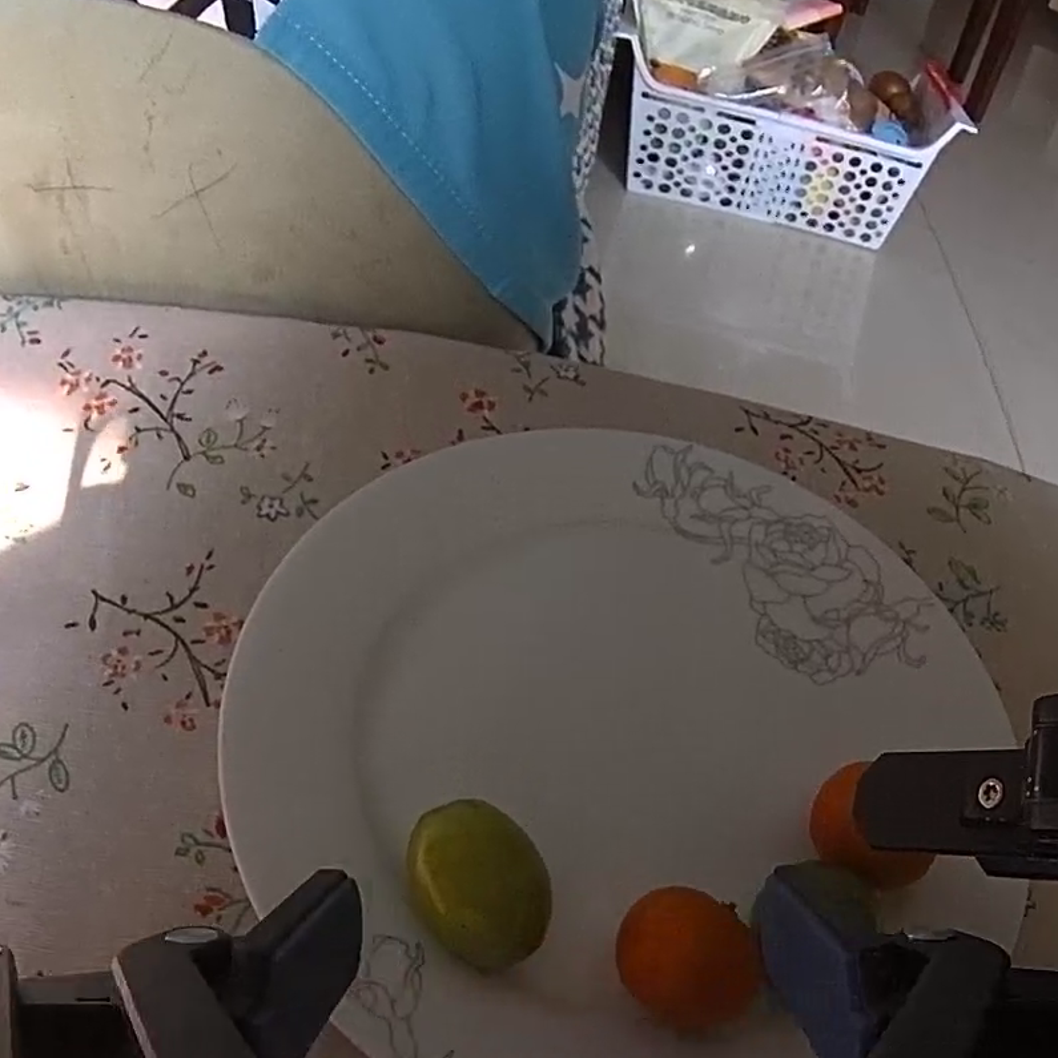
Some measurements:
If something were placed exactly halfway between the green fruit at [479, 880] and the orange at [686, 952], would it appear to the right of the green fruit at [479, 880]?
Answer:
yes
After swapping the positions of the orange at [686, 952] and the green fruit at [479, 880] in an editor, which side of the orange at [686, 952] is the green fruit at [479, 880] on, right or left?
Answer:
right
